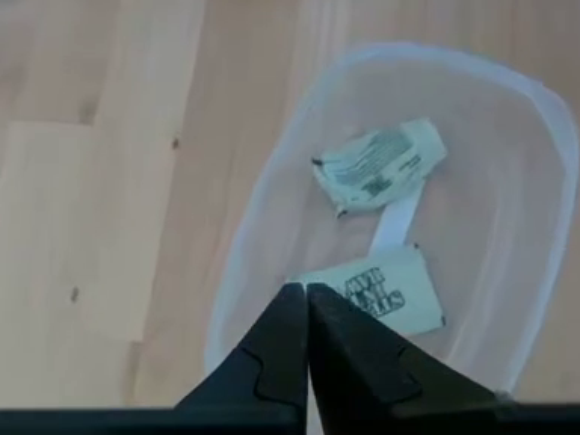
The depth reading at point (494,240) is 20.0 centimetres.
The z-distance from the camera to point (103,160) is 23.0 centimetres.
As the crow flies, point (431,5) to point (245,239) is 13.4 centimetres.
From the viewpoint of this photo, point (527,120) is 20.7 centimetres away.
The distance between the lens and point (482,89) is 21.2 centimetres.
